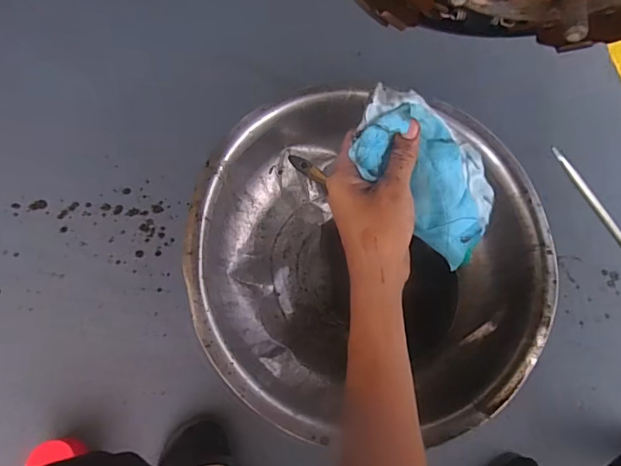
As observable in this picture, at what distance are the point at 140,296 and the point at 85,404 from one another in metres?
0.176

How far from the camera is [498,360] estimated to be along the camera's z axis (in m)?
0.693

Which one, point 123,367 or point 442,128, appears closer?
point 442,128

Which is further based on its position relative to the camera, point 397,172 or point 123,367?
point 123,367

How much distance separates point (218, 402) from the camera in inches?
28.45

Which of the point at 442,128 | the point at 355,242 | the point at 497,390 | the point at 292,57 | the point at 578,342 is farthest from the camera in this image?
the point at 292,57

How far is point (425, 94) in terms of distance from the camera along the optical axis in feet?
3.257

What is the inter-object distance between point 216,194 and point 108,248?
0.848 ft

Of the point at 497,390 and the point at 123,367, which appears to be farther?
the point at 123,367

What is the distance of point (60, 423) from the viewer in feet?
2.323

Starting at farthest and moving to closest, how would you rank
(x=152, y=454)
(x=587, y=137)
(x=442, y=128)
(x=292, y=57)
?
(x=292, y=57), (x=587, y=137), (x=152, y=454), (x=442, y=128)

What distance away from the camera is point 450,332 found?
2.500 ft

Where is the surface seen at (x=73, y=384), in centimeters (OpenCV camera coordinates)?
(-36.3, 23.1, 73.0)

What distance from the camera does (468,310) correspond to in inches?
29.57

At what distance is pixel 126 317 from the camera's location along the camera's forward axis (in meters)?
0.761

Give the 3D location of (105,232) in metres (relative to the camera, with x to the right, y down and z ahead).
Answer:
(-0.346, -0.002, 0.800)

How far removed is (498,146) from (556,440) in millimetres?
450

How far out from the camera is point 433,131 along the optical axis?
39.9cm

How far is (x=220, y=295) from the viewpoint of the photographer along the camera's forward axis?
0.687 meters

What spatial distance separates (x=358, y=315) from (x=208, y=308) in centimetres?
30.5

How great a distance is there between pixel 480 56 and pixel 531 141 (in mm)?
198

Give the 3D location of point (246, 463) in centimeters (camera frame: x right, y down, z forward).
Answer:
(-9.3, 33.2, 69.4)

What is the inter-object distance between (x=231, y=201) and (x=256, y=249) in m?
0.093
